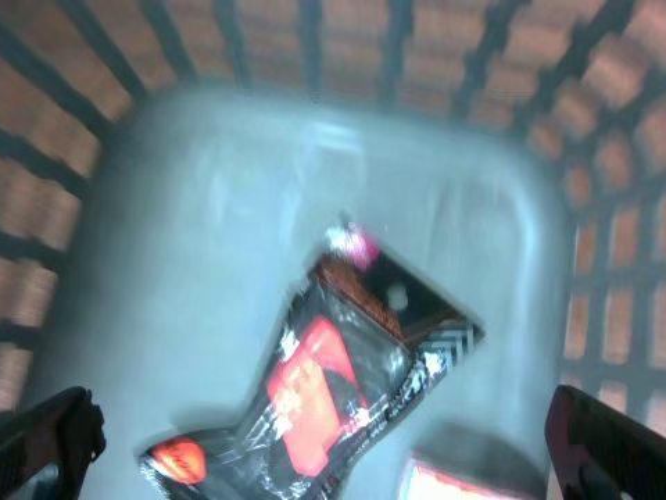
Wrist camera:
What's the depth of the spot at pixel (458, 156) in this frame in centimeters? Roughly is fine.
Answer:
Approx. 23 cm
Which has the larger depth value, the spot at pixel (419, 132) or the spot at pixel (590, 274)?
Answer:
The spot at pixel (419, 132)
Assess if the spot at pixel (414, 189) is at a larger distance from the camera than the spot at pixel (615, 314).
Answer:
Yes
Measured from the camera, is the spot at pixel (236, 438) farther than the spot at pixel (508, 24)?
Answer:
Yes
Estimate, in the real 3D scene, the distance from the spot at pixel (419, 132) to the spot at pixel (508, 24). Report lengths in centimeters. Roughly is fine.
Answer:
Approx. 7 cm
